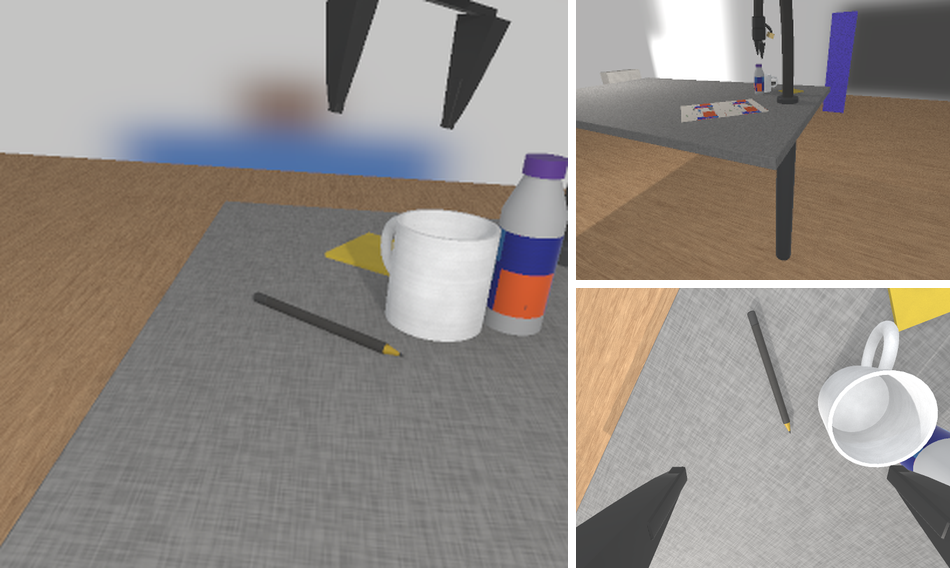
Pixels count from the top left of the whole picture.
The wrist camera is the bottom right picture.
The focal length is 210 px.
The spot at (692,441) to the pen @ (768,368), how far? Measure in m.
roughly 0.144 metres

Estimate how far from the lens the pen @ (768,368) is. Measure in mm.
roughly 231 millimetres

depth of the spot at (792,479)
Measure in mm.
roughly 282 millimetres

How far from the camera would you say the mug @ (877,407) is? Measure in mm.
roughly 233 millimetres

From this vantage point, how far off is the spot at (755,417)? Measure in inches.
roughly 10.3 inches

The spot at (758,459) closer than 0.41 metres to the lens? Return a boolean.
true

